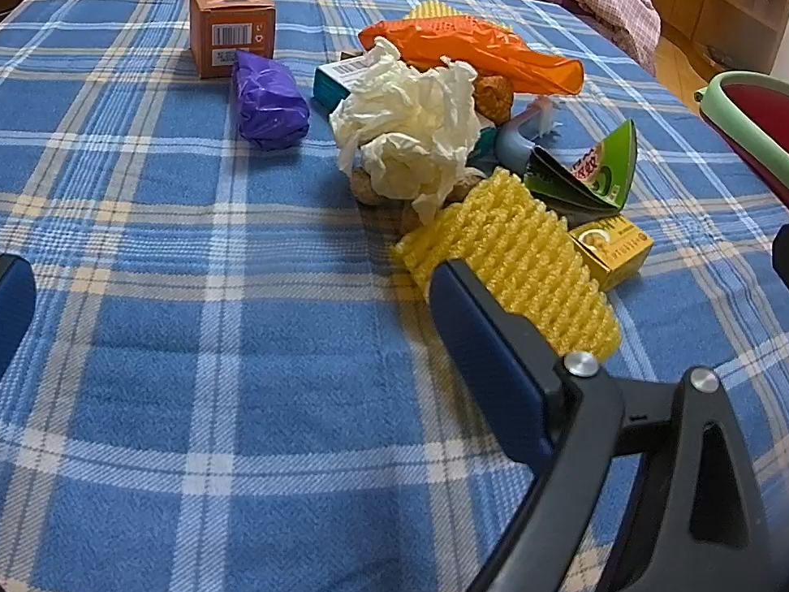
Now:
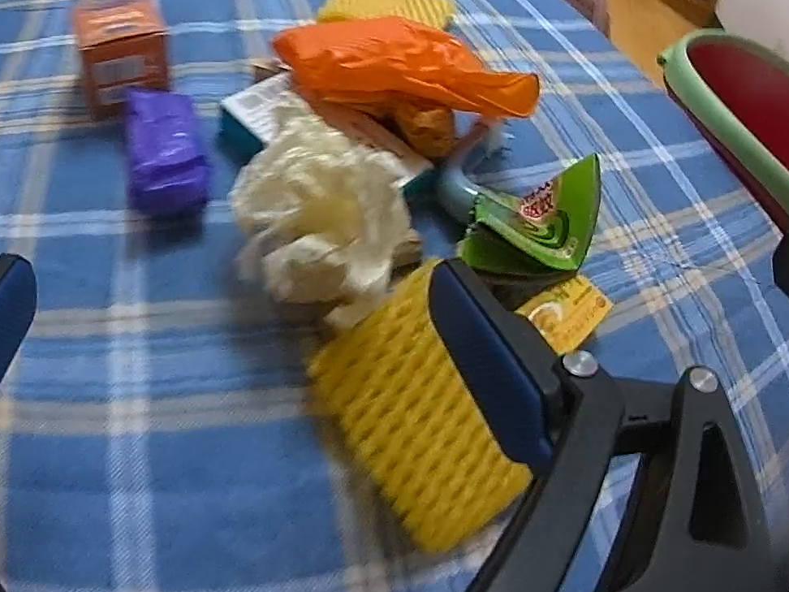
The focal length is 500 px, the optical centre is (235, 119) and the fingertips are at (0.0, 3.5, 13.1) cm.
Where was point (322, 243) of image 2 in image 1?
[411, 138]
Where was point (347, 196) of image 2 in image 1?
[432, 104]
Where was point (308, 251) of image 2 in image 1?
[401, 140]
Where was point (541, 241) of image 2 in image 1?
[588, 188]
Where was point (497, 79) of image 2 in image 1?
[550, 60]
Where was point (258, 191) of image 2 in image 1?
[357, 100]
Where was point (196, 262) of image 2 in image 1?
[292, 180]
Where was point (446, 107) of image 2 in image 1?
[507, 77]
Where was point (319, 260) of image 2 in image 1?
[409, 148]
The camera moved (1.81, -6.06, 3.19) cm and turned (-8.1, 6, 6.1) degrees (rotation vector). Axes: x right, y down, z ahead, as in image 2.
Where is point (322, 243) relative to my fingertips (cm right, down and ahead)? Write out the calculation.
Same point in image 1: (411, 138)
Lens distortion: small
With the camera's turn undone = (411, 138) rotated by (8.1, -6, -6.1) degrees = (352, 52)
Shift in y = 52 - 243 = -191 px
Pixels from centre = 52 - 119 = -67 px
Depth = (focal length * move down - pixels from centre * move ahead) / shift = (500 * (-6.06) - (-67) * 3.19) / (-191) = (-3030 - (-213.73)) / (-191) = -2816.27 / (-191) = 14.7 cm
Right of the camera = (x - centre x) * depth / focal length = (322 - 235) * 14.7 / 500 = 2.6 cm
Down from the camera = (y - centre y) * depth / focal length = (243 - 119) * 14.7 / 500 = 3.6 cm
Offset = (right, down, depth) - fingertips = (2.6, 3.6, 14.7) - (0.0, 3.5, 13.1) = (2.6, 0.1, 1.6) cm
If I closed now, would that point be between the fingertips? no
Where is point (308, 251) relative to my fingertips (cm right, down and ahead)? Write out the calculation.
Same point in image 1: (401, 140)
Lens distortion: small
With the camera's turn undone = (401, 140) rotated by (8.1, -6, -6.1) degrees = (343, 55)
Shift in y = 55 - 251 = -196 px
Pixels from centre = 55 - 119 = -64 px
Depth = (focal length * move down - pixels from centre * move ahead) / shift = (500 * (-6.06) - (-64) * 3.19) / (-196) = (-3030 - (-204.16)) / (-196) = -2825.84 / (-196) = 14.4 cm
Right of the camera = (x - centre x) * depth / focal length = (308 - 235) * 14.4 / 500 = 2.1 cm
Down from the camera = (y - centre y) * depth / focal length = (251 - 119) * 14.4 / 500 = 3.8 cm
Offset = (right, down, depth) - fingertips = (2.1, 3.8, 14.4) - (0.0, 3.5, 13.1) = (2.1, 0.3, 1.3) cm
If I closed now, would that point be between the fingertips? maybe
